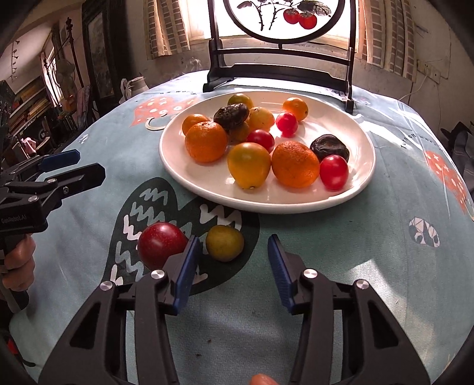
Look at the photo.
Setting something down next to the red tomato at (333, 169) but not between the yellow tomato at (249, 162) and the red tomato at (333, 169), which side of the red tomato at (333, 169) should it go, left or right?
A: left
B: right
B

If the yellow tomato at (249, 162) tows the red tomato at (333, 169) behind it, which way is the pair heading in the image, right or left?
A: right
B: left
B

